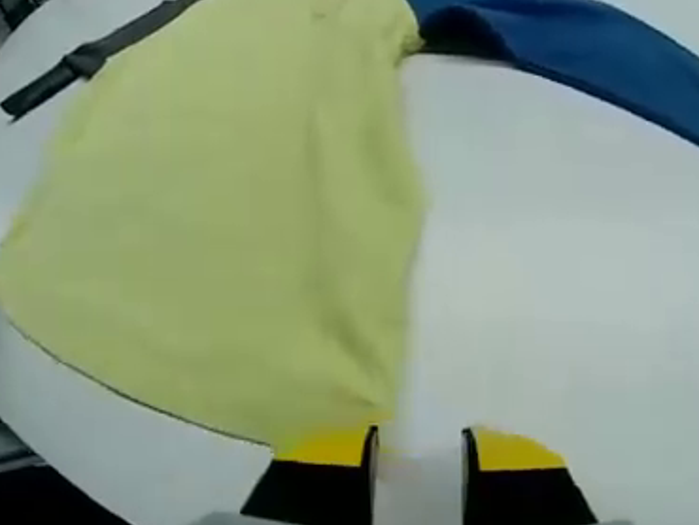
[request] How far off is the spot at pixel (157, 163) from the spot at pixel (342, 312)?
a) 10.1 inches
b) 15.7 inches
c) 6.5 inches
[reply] c)
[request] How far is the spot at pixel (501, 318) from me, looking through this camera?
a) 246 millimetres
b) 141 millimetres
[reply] b)
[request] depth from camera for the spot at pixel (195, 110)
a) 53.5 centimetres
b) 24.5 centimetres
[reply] b)
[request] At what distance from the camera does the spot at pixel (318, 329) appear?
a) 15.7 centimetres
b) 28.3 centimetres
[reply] a)
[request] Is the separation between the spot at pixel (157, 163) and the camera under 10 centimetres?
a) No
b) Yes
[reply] a)
